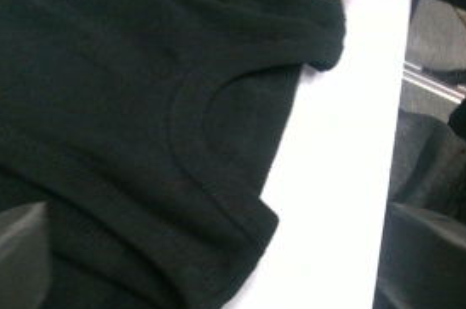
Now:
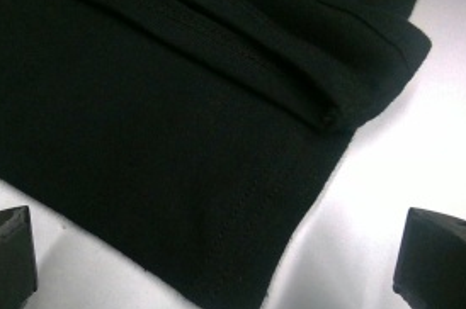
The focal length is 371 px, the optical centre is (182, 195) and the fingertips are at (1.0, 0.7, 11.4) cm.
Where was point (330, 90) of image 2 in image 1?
[181, 283]
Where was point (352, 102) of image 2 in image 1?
[202, 298]
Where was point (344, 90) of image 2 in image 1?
[193, 282]
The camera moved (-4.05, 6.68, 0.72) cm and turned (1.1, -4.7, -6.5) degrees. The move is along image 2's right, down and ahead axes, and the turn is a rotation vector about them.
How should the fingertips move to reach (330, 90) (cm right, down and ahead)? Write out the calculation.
Same point in image 1: (181, 283)
Lens distortion: small
Without the rotation = (181, 283) rotated by (-1.1, 4.7, 6.5) degrees = (201, 292)
Disparity in y = 292 - 90 = 202 px
Pixels from centre = 292 - 195 = 97 px
Depth = (focal length · move down - pixels from centre · move ahead) / disparity = (371 · 6.68 - 97 · 0.72) / 202 = (2478.28 - 69.84) / 202 = 2408.44 / 202 = 11.9 cm
Right of the camera = (x - centre x) · depth / focal length = (330 - 182) · 11.9 / 371 = 4.7 cm
Down from the camera = (y - centre y) · depth / focal length = (90 - 195) · 11.9 / 371 = -3.4 cm
From the fingertips = (right, down, depth) - fingertips = (4.7, -3.4, 11.9) - (1.0, 0.7, 11.4) = (3.7, -4.1, 0.5) cm
Would closing now pinch that exact spot? no
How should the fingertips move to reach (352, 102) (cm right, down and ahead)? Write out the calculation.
Same point in image 1: (202, 298)
Lens distortion: small
Without the rotation = (202, 298) rotated by (-1.1, 4.7, 6.5) degrees = (220, 310)
Disparity in y = 310 - 102 = 208 px
Pixels from centre = 310 - 195 = 115 px
Depth = (focal length · move down - pixels from centre · move ahead) / disparity = (371 · 6.68 - 115 · 0.72) / 208 = (2478.28 - 82.8) / 208 = 2395.48 / 208 = 11.5 cm
Right of the camera = (x - centre x) · depth / focal length = (352 - 182) · 11.5 / 371 = 5.3 cm
Down from the camera = (y - centre y) · depth / focal length = (102 - 195) · 11.5 / 371 = -2.9 cm
From the fingertips = (right, down, depth) - fingertips = (5.3, -2.9, 11.5) - (1.0, 0.7, 11.4) = (4.3, -3.6, 0.1) cm
Would closing now pinch that exact spot? no
